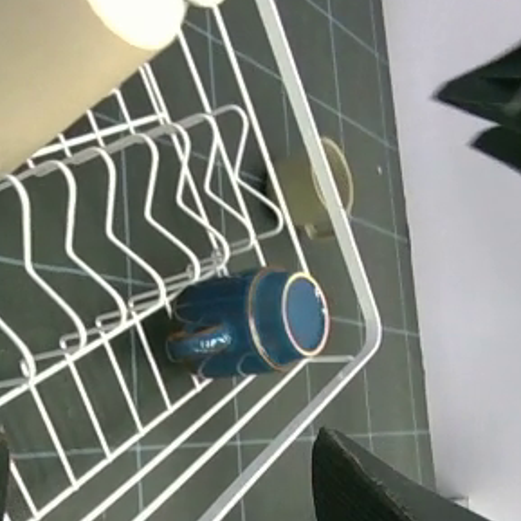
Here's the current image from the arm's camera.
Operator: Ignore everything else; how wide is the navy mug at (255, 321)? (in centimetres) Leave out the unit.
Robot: 5.9
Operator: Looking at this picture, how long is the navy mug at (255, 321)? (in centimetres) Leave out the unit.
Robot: 9.3
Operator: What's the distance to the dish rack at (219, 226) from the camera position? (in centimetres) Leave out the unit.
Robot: 54.4
